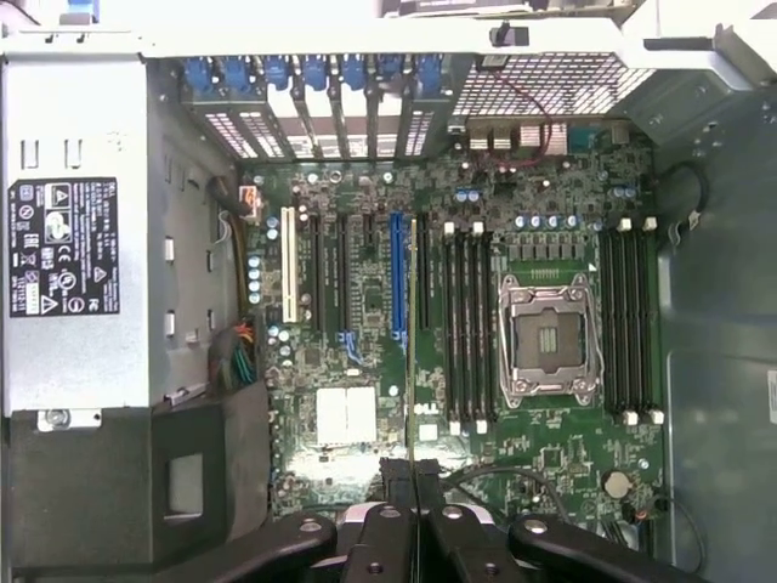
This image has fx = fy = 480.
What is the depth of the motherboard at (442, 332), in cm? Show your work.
Actual size ≈ 31.2 cm
Opposite edges: (257, 339), (656, 324)
Size in the image = sqrt((656 - 257)^2 + (339 - 324)^2) = 399 px
Distance from the camera = focal length * actual size / size in the image = 480 * 31.2 / 399 = 37.5 cm
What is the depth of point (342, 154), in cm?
35.9
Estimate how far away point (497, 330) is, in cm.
37.1
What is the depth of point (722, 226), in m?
0.308
